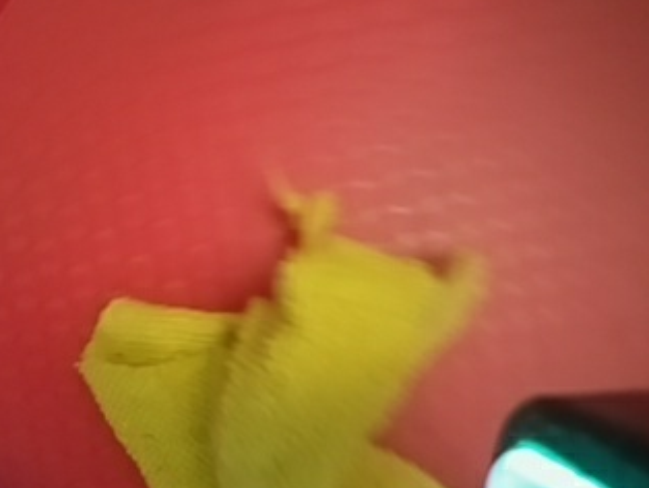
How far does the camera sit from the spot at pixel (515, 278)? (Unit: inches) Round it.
7
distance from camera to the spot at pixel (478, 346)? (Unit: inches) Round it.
7
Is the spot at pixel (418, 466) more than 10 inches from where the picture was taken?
nope
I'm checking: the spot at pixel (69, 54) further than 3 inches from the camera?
yep
